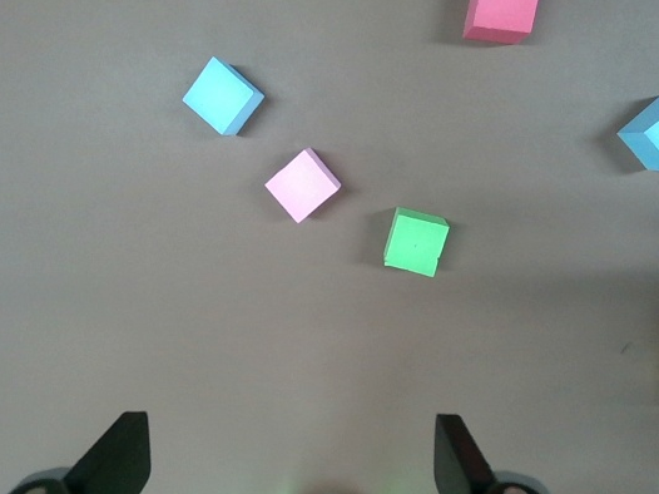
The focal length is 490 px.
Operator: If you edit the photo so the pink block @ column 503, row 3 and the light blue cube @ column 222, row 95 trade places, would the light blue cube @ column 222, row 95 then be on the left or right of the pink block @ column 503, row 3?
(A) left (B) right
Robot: B
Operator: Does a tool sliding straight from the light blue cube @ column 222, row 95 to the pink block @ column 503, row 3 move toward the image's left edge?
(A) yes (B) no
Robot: B
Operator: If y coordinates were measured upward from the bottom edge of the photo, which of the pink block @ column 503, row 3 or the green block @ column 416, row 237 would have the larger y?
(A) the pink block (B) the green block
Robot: A
